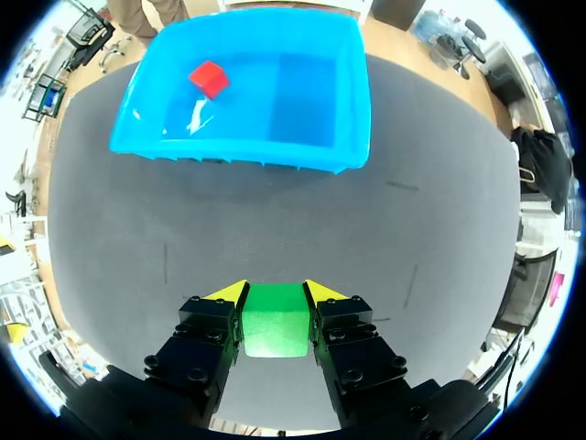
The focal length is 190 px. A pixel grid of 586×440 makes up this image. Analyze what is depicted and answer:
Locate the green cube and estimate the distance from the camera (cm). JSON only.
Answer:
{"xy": [276, 321], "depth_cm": 8.1}

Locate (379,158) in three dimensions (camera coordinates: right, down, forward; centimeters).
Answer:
(10.4, -5.9, 18.4)

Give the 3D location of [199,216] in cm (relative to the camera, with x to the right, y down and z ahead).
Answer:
(-8.9, 0.3, 19.5)

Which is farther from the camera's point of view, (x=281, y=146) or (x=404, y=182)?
(x=404, y=182)

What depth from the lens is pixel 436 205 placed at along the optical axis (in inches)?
7.18

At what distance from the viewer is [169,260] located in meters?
0.198

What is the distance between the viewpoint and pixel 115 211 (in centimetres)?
19.8

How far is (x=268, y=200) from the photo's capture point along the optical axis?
0.191 meters

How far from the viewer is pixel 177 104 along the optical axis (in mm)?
188

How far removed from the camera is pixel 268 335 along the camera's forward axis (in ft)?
0.261

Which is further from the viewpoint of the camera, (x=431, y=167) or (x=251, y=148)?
(x=431, y=167)

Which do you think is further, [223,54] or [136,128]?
[223,54]

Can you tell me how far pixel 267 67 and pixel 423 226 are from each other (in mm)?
263

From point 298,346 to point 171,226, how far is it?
0.186m

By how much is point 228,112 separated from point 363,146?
0.490ft

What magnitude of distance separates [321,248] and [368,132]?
0.392ft

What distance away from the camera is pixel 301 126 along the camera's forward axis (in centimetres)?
18.4

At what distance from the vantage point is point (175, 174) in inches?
7.66
